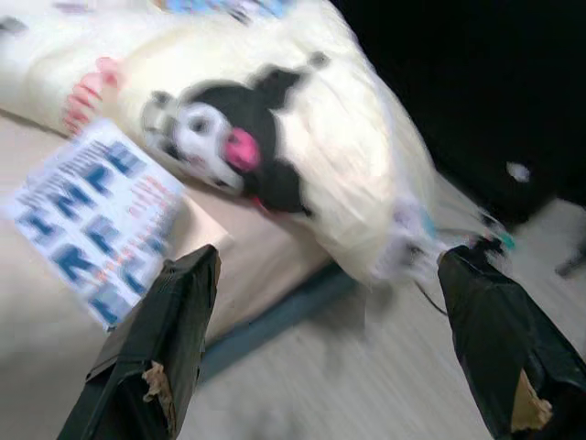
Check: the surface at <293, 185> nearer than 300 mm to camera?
No.
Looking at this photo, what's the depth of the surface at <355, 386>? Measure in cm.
I'd estimate 80.9 cm.
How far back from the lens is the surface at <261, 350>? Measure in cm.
Depth: 83.3 cm.
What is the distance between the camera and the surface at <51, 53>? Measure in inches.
Approximately 18.3 in.
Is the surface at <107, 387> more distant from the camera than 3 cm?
Yes.
